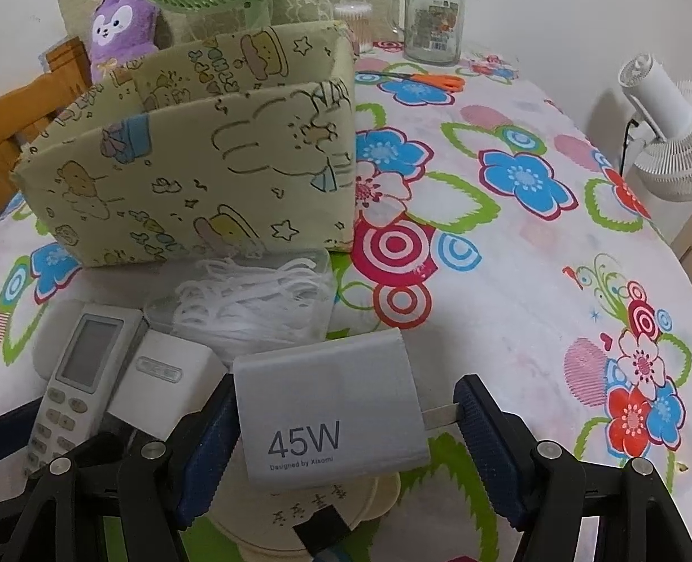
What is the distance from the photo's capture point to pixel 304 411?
96 mm

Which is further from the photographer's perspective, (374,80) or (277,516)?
(374,80)

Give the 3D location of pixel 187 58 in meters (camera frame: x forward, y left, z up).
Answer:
(0.213, 0.125, 0.176)

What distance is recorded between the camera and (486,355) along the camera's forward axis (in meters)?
0.152

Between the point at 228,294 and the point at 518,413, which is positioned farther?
the point at 228,294

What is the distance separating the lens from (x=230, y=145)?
5.11 inches

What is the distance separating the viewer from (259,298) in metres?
0.158

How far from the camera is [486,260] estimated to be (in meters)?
0.185

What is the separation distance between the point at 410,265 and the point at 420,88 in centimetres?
25.4

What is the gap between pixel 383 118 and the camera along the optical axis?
11.30 inches

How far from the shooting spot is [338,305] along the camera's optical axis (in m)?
0.173

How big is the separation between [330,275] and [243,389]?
0.083 meters

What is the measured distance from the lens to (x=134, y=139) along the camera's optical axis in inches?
4.71

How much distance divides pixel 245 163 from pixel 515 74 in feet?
1.437

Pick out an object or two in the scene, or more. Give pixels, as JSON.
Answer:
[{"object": "white fan", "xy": [687, 140]}]

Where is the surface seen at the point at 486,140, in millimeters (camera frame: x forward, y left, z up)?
(264, -119, 121)

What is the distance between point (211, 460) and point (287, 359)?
39 mm

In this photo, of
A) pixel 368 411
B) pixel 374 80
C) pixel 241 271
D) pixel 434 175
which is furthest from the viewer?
pixel 374 80
